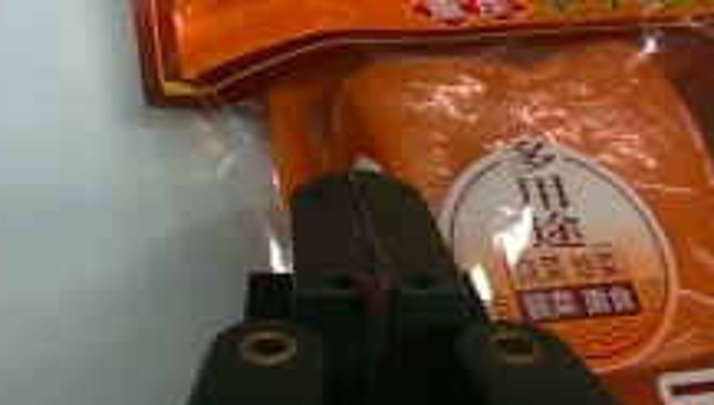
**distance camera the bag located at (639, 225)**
The depth is 11.1 cm.

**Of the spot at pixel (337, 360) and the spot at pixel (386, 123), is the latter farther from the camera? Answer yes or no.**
yes

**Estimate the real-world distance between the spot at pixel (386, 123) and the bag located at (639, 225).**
Roughly 4.1 cm in a straight line.

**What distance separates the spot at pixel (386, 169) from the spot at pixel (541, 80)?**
About 3.3 cm, straight-line.

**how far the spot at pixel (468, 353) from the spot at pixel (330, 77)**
6.2 cm or so.

